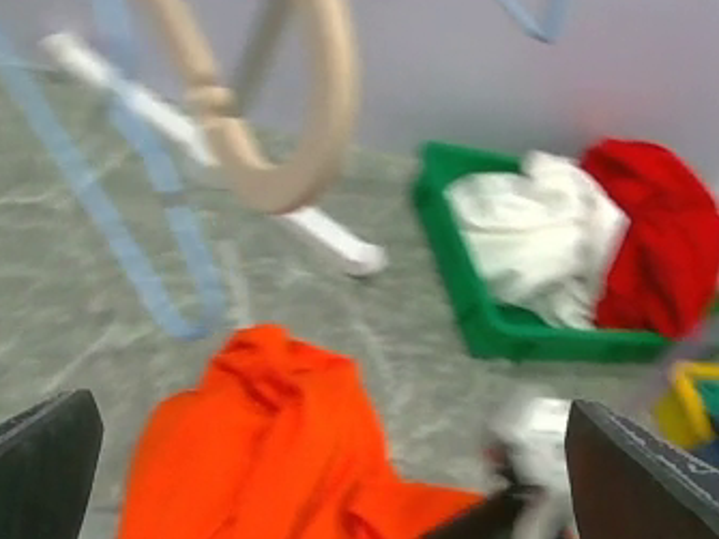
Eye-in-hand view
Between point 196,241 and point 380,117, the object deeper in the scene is point 380,117.
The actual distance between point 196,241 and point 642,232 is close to 448 millimeters.
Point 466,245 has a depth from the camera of 804 millimeters.
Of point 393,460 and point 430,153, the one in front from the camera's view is point 393,460.
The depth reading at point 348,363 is 662 millimeters.
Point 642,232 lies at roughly 858 millimeters from the camera.
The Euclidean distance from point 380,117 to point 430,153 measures 82 millimeters.
